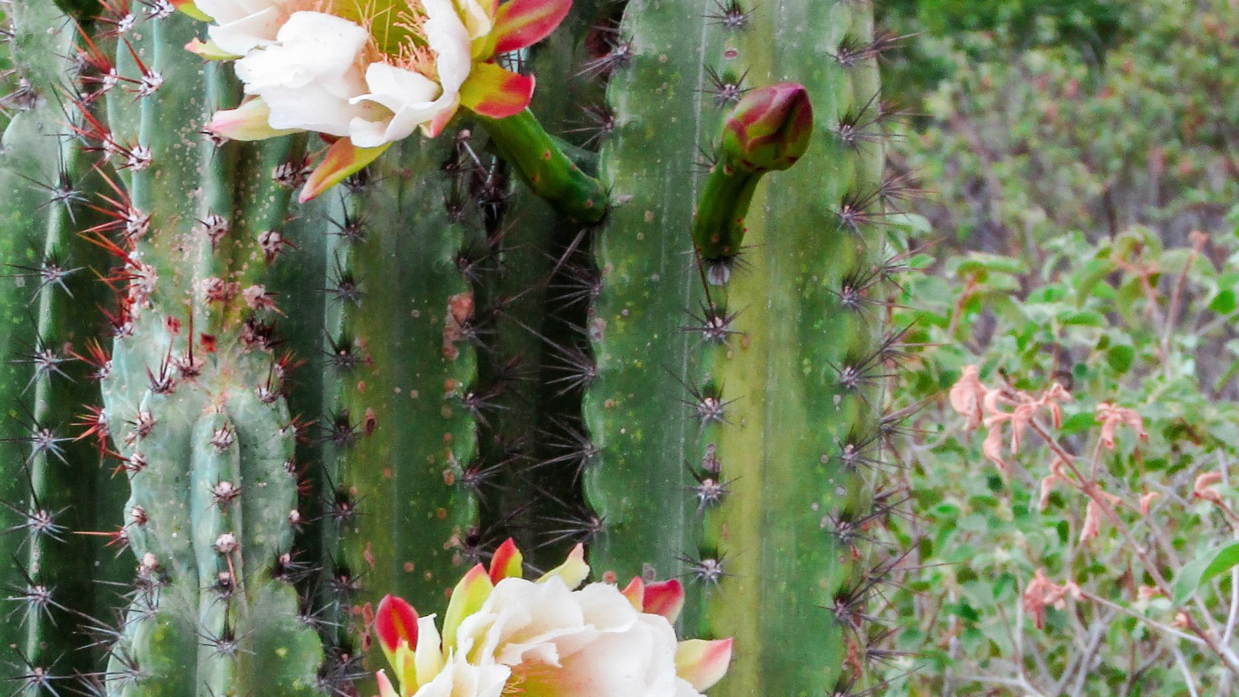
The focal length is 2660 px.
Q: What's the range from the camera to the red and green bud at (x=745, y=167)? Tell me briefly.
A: 0.679 m, roughly.
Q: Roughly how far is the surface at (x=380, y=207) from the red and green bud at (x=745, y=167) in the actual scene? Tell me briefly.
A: It's about 0.097 m.
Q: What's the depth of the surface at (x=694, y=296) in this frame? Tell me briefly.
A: Roughly 0.721 m from the viewpoint.
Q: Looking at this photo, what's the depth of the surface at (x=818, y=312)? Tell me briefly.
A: About 0.721 m.
